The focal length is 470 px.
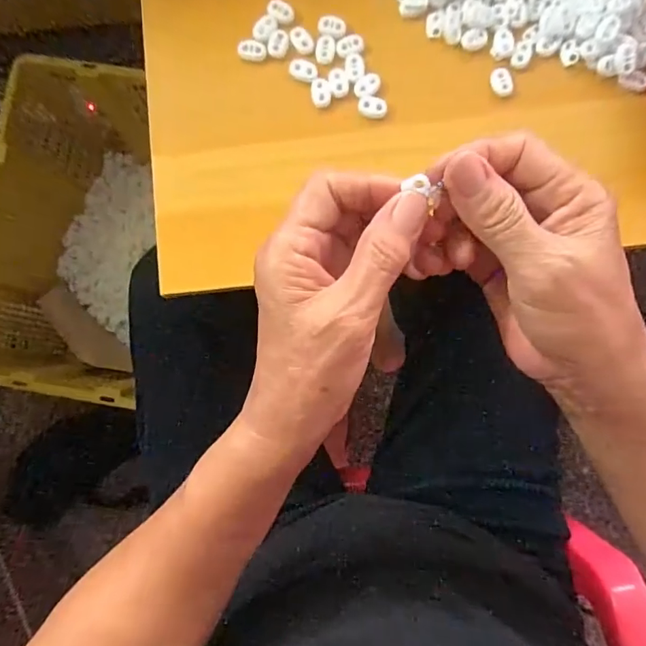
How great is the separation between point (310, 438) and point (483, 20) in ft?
1.17

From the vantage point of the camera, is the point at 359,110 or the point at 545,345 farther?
the point at 359,110

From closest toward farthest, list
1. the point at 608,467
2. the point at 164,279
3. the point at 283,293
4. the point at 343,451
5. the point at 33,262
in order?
the point at 283,293, the point at 608,467, the point at 164,279, the point at 343,451, the point at 33,262

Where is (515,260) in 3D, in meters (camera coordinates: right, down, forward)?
(0.082, -0.027, 0.201)

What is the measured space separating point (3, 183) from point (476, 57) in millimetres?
663

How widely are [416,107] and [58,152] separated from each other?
675 millimetres

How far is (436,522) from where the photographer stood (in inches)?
15.32

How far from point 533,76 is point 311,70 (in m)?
0.18

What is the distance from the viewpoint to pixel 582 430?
0.824ft

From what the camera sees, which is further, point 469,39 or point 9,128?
point 9,128

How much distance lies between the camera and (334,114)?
0.37 m

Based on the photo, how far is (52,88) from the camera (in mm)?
768

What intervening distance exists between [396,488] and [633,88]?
1.239 ft

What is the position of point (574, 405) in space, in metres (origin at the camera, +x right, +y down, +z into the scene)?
(0.126, 0.041, 0.237)

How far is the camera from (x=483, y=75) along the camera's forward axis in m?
0.37

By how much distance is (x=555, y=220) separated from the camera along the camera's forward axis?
210mm

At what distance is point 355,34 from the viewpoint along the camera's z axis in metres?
0.38

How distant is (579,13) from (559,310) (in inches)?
12.08

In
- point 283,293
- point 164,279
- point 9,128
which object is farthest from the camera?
point 9,128

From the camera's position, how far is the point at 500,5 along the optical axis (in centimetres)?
37.8

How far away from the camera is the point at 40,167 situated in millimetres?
756

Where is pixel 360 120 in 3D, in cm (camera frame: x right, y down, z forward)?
(3.0, -15.9, 37.2)

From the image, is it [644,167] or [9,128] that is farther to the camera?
[9,128]
